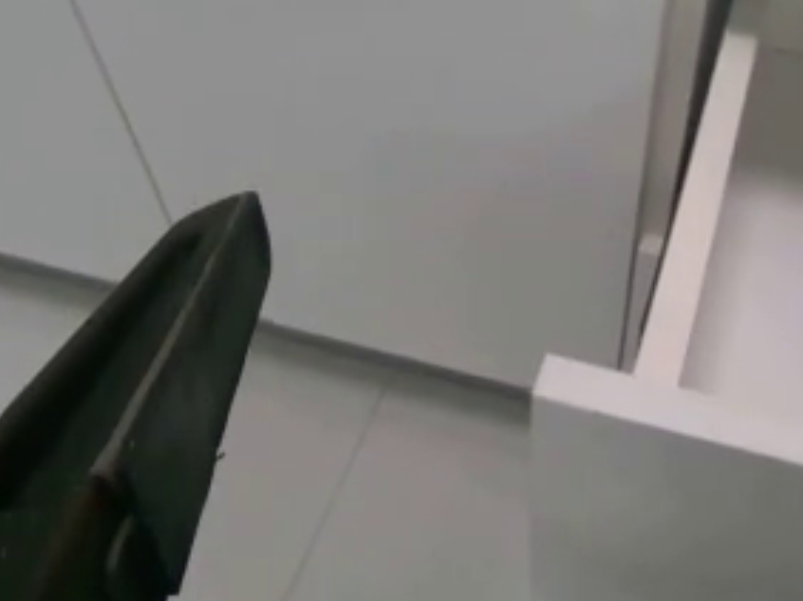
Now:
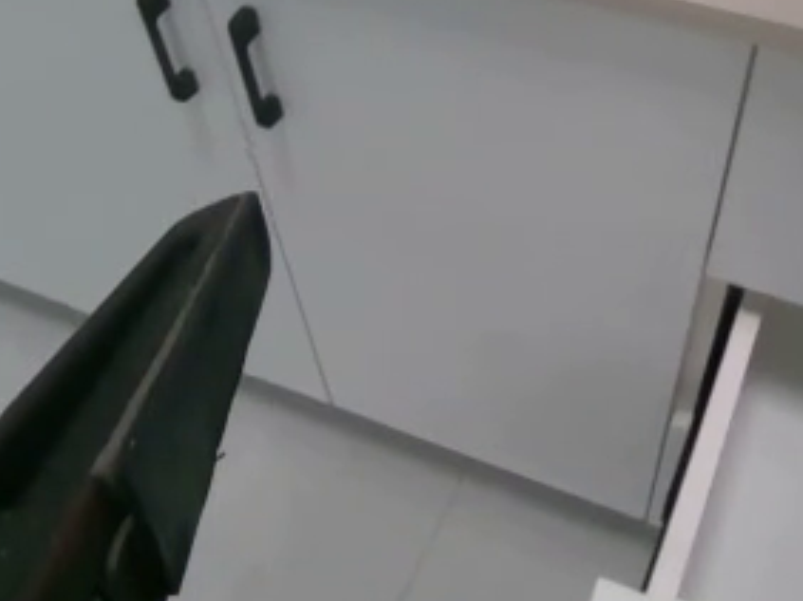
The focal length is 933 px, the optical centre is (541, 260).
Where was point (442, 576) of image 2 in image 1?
[363, 511]
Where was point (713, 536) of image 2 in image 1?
[716, 366]
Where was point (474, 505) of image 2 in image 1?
[400, 423]
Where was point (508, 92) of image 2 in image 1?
out of view
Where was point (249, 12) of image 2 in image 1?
out of view
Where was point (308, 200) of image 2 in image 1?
out of view
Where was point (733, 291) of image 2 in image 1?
out of view
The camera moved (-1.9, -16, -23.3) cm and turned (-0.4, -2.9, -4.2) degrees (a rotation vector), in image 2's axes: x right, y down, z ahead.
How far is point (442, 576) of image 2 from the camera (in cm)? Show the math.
Same point in image 1: (363, 511)
Lens distortion: small
Corrected for the turn = (363, 511) rotated by (0.4, 2.9, 4.2) degrees = (394, 490)
Parallax in y = 490 − 576 = -86 px
Pixels from centre = 490 − 260 = 230 px
Depth = (focal length × move down − pixels from centre × move ahead) ÷ parallax = (933 × (-16) − 230 × (-23.3)) ÷ (-86) = (-14928 − (-5359)) ÷ (-86) = -9569 ÷ (-86) = 111.3 cm
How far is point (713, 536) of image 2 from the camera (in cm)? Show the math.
Same point in image 1: (716, 366)
Lens distortion: small
Corrected for the turn = (716, 366) rotated by (0.4, 2.9, 4.2) degrees = (757, 375)
Parallax in y = 375 − 536 = -161 px
Pixels from centre = 375 − 260 = 115 px
Depth = (focal length × move down − pixels from centre × move ahead) ÷ parallax = (933 × (-16) − 115 × (-23.3)) ÷ (-161) = (-14928 − (-2679.5)) ÷ (-161) = -12248.5 ÷ (-161) = 76.1 cm
